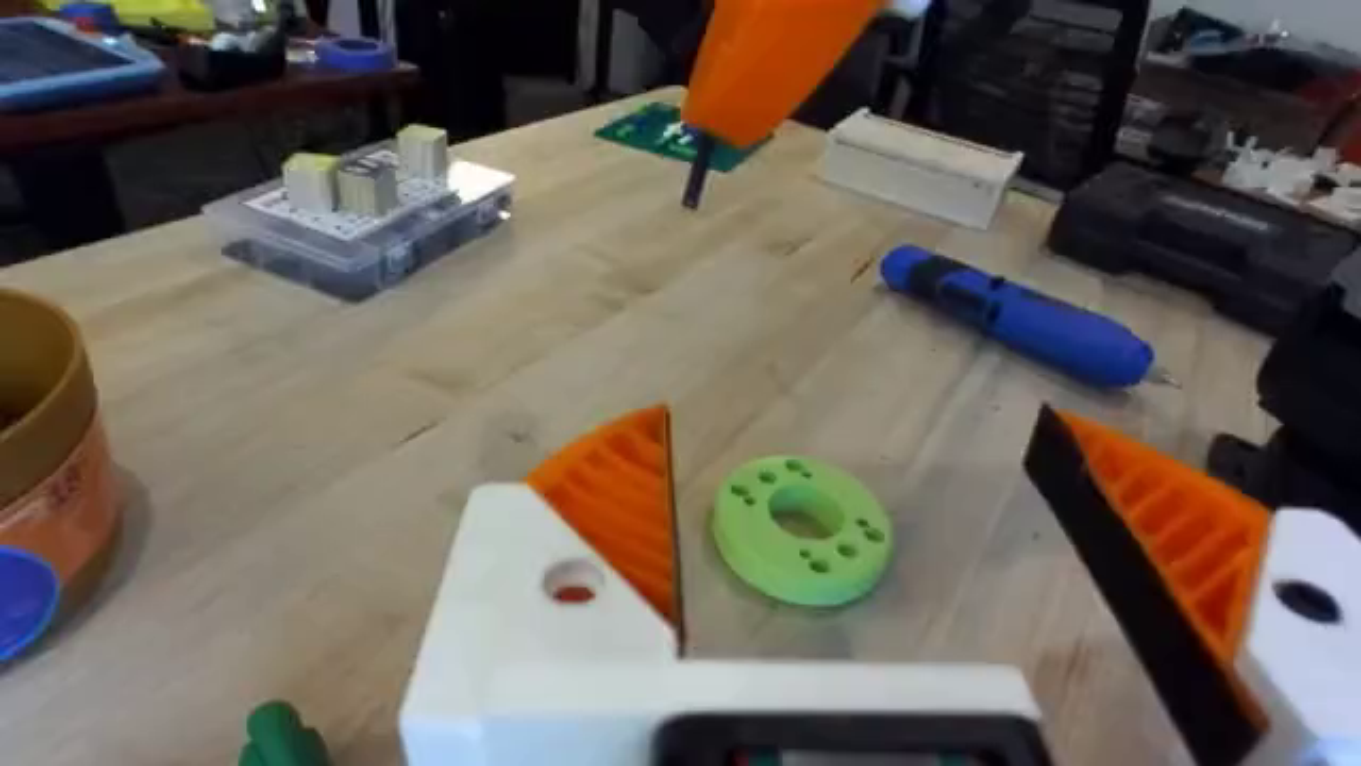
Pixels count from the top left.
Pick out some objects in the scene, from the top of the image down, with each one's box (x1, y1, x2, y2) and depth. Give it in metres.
blue tablet: [0, 17, 164, 111]; 0.957 m
blue tape roll: [315, 36, 398, 72]; 1.208 m
white rectangular box: [821, 109, 1023, 230]; 0.754 m
small beige block: [398, 123, 449, 179]; 0.585 m
clear plastic case: [204, 143, 515, 300]; 0.515 m
small beige block: [283, 153, 338, 213]; 0.534 m
small beige block: [338, 157, 400, 217]; 0.535 m
black tool case: [1048, 164, 1361, 336]; 0.646 m
blue electric screwdriver: [880, 245, 1178, 389]; 0.531 m
orange jar: [0, 289, 119, 662]; 0.276 m
green plastic ring: [710, 455, 893, 606]; 0.391 m

